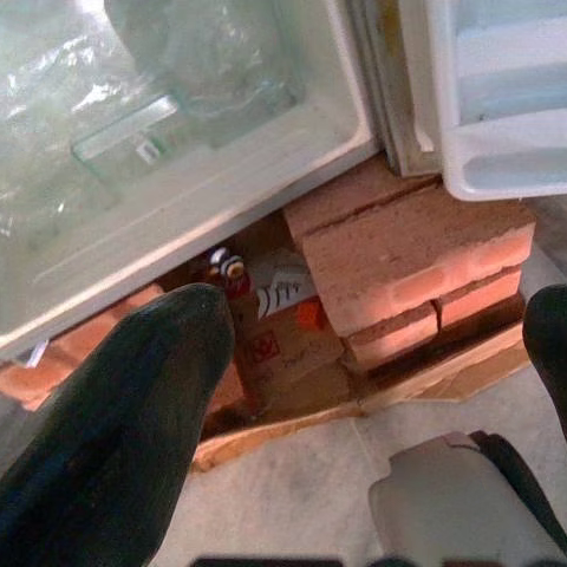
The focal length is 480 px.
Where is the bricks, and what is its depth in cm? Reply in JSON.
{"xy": [406, 255], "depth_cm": 41.3}
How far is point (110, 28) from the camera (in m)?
0.371
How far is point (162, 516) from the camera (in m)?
0.072
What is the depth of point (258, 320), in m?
0.617
